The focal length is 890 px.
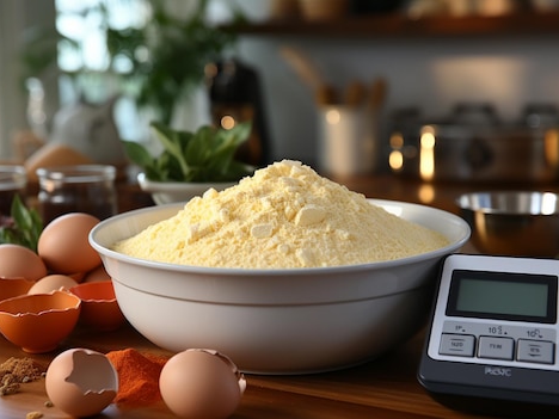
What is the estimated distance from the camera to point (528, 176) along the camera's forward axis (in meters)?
2.38

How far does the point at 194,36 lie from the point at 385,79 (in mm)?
639

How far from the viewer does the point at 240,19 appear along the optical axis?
2.87 m

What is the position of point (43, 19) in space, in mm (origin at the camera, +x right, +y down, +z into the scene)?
(-733, -590, 2740)

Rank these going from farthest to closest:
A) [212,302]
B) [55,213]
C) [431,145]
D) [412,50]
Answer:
1. [412,50]
2. [431,145]
3. [55,213]
4. [212,302]

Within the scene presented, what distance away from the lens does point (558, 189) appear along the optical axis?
2337mm

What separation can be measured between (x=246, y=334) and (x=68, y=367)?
0.50 ft

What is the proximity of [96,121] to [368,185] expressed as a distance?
77 centimetres

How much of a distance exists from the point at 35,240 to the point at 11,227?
7 centimetres

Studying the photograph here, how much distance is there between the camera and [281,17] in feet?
9.45

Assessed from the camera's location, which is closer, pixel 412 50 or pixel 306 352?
pixel 306 352

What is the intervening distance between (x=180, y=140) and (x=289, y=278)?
534 millimetres

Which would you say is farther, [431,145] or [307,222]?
[431,145]

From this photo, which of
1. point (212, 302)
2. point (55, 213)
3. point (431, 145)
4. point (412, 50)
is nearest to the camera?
point (212, 302)

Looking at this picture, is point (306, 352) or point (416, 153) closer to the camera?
point (306, 352)

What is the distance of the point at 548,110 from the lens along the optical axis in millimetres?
2622

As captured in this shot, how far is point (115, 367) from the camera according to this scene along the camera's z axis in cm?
78

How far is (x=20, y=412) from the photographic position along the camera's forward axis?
28.3 inches

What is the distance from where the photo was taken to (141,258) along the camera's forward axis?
0.80 m

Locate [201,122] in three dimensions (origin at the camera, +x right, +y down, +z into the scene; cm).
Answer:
(-29, -32, 326)

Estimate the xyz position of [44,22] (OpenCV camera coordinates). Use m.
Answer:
(-0.73, -0.58, 2.74)

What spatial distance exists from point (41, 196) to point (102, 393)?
2.01 ft

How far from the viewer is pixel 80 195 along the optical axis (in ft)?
4.06
